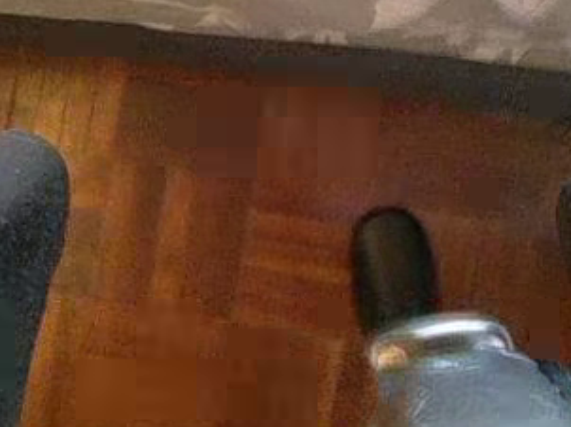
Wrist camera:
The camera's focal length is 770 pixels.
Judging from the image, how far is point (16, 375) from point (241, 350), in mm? Just about 636mm.
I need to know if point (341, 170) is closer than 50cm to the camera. no
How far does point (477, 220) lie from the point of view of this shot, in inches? Maybe 27in.
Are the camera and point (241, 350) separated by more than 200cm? no
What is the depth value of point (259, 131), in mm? Close to 684mm.
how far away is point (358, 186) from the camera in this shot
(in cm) I'd say 69cm.
